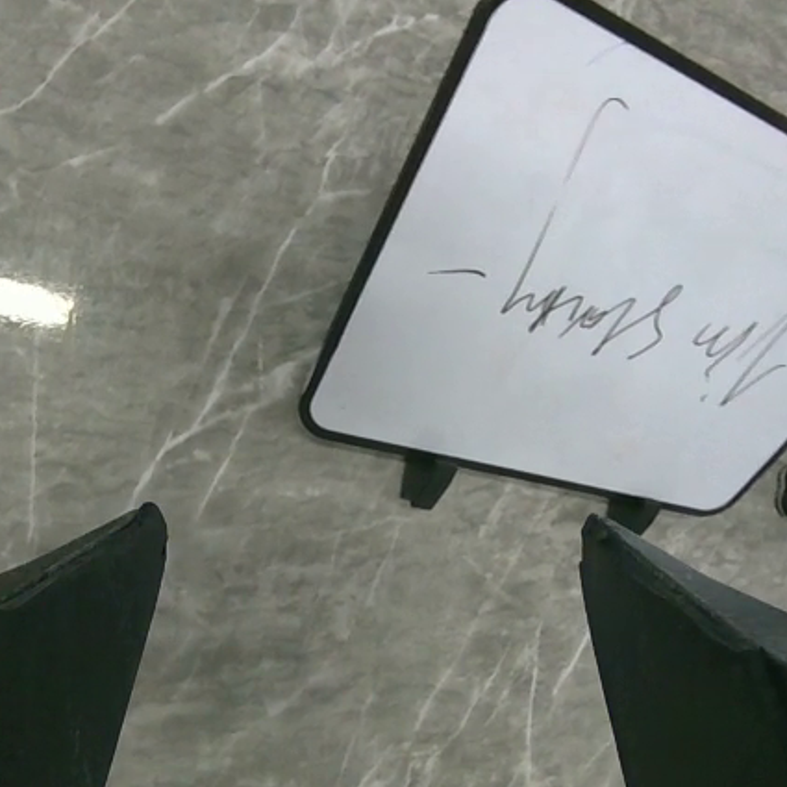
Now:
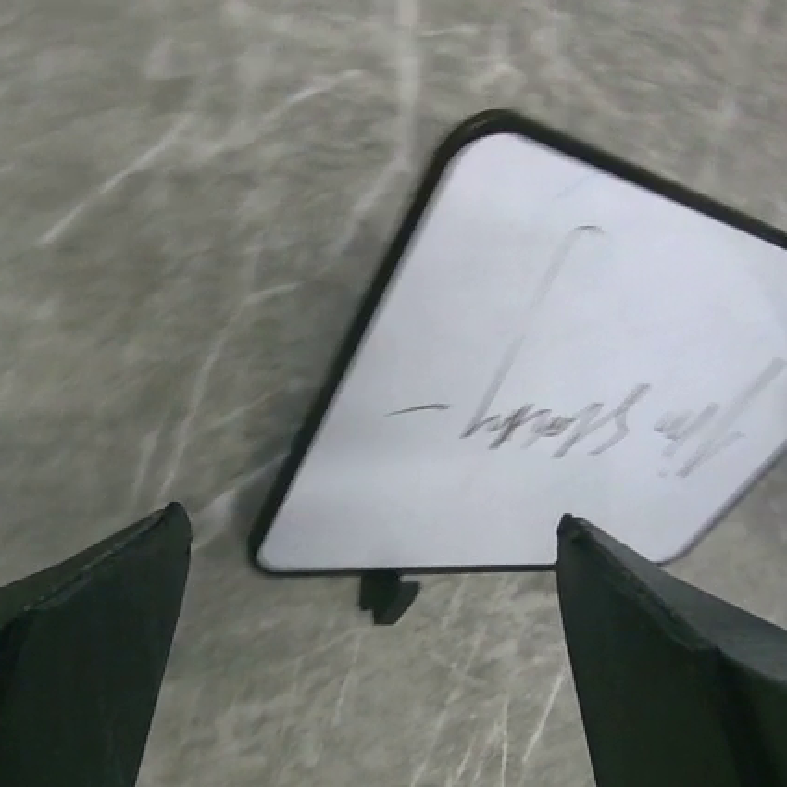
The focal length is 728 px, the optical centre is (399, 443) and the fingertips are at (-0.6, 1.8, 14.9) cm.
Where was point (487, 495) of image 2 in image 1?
[526, 386]
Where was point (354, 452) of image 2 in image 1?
[400, 308]
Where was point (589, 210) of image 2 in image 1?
[617, 81]
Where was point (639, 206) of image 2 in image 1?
[666, 84]
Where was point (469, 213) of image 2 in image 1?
[505, 69]
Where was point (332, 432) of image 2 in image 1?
[379, 281]
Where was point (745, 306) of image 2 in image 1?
[780, 213]
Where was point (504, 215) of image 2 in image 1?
[537, 75]
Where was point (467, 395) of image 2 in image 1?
[504, 265]
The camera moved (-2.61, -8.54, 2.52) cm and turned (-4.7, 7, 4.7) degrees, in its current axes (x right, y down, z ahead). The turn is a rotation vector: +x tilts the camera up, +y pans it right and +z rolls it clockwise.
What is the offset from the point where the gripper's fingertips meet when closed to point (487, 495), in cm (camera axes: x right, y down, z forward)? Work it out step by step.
Match in image 1: (526, 386)
Lens distortion: small
Without the rotation = (526, 386) rotated by (4.7, -7, -4.7) degrees = (429, 320)
Shift in y = 320 - 495 = -175 px
Pixels from centre = 320 - 443 = -123 px
Depth = (focal length * move down - pixels from centre * move ahead) / shift = (728 * (-8.54) - (-123) * 2.52) / (-175) = (-6217.12 - (-309.96)) / (-175) = -5907.16 / (-175) = 33.8 cm
Right of the camera = (x - centre x) * depth / focal length = (487 - 399) * 33.8 / 728 = 4.1 cm
Down from the camera = (y - centre y) * depth / focal length = (495 - 443) * 33.8 / 728 = 2.4 cm
Offset = (right, down, depth) - fingertips = (4.1, 2.4, 33.8) - (-0.6, 1.8, 14.9) = (4.7, 0.6, 18.9) cm
Would the fingertips close on that exact spot? no
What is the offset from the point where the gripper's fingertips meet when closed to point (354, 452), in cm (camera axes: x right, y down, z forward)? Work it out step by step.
Match in image 1: (400, 308)
Lens distortion: small
Without the rotation = (400, 308) rotated by (4.7, -7, -4.7) degrees = (296, 248)
Shift in y = 248 - 452 = -204 px
Pixels from centre = 248 - 443 = -195 px
Depth = (focal length * move down - pixels from centre * move ahead) / shift = (728 * (-8.54) - (-195) * 2.52) / (-204) = (-6217.12 - (-491.4)) / (-204) = -5725.72 / (-204) = 28.1 cm
Right of the camera = (x - centre x) * depth / focal length = (354 - 399) * 28.1 / 728 = -1.7 cm
Down from the camera = (y - centre y) * depth / focal length = (452 - 443) * 28.1 / 728 = 0.3 cm
Offset = (right, down, depth) - fingertips = (-1.7, 0.3, 28.1) - (-0.6, 1.8, 14.9) = (-1.1, -1.5, 13.2) cm
Would the fingertips close on that exact spot? no
